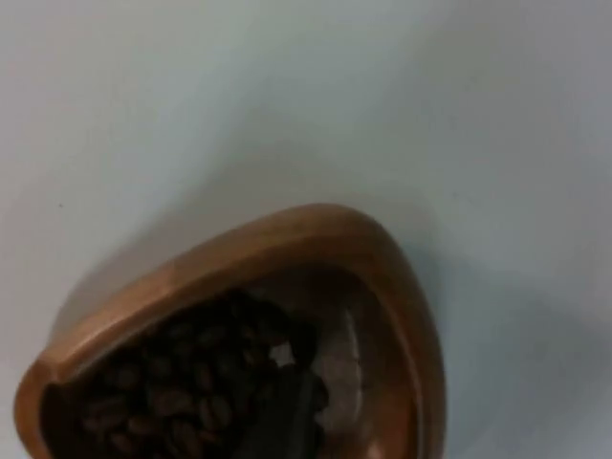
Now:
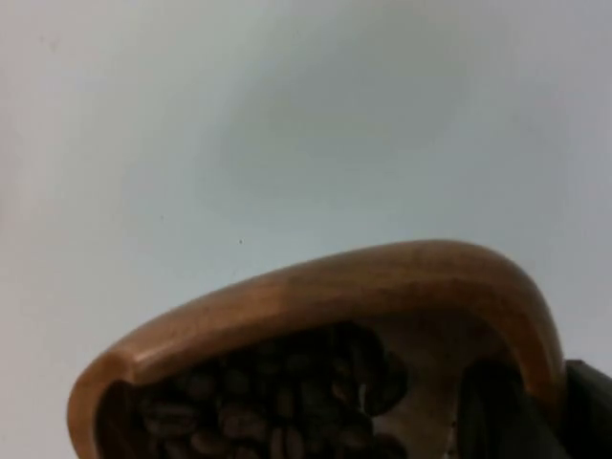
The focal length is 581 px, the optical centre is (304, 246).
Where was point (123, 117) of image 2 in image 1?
out of view
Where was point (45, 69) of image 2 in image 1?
out of view
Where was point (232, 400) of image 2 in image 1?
moved
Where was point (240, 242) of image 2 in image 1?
hidden
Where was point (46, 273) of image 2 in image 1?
out of view
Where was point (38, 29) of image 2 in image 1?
out of view
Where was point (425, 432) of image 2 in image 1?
moved
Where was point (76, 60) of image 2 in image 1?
out of view
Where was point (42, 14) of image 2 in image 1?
out of view
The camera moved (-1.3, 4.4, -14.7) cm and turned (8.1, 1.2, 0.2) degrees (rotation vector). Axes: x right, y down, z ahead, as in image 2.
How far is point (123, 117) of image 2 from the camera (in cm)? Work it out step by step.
Same point in image 1: out of view, so can't triangulate
Depth by eye: about 28.0 cm
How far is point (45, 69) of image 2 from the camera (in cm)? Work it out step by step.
Same point in image 1: out of view, so can't triangulate
Depth by eye: about 27.6 cm
